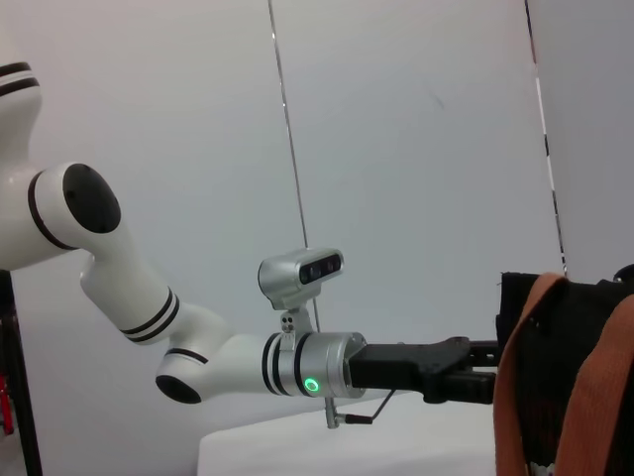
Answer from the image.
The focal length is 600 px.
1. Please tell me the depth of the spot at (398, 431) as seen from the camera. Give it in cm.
83.5 centimetres
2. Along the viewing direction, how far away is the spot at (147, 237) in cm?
88.7 centimetres
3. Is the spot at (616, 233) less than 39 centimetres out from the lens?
No
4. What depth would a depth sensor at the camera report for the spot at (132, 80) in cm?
87.8 centimetres
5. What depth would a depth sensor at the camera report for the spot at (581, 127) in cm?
90.6 centimetres
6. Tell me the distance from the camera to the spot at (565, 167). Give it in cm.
95.6 centimetres
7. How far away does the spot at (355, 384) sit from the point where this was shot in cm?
58.3 centimetres
